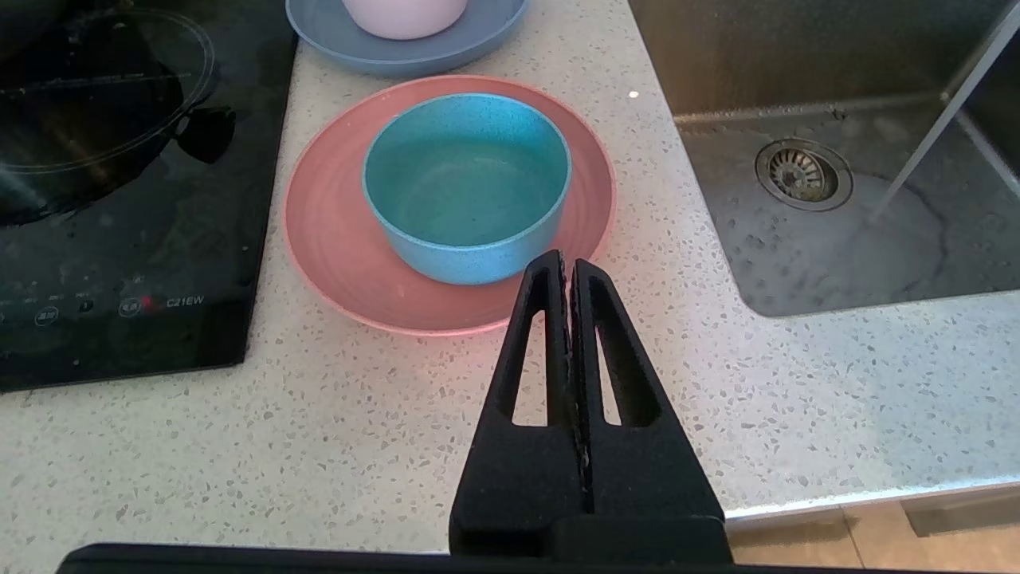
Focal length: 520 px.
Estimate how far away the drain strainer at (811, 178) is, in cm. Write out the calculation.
Physical size ≈ 11.1 cm
Opposite edges: (759, 152), (848, 196)
Apparent size = √((848 - 759)² + (196 - 152)²) = 99 px
Distance from the camera = focal length × physical size / apparent size = 520 × 11.1 / 99 = 58.3 cm
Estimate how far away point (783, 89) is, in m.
0.63
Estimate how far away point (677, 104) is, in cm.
62.7
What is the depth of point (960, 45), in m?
0.61
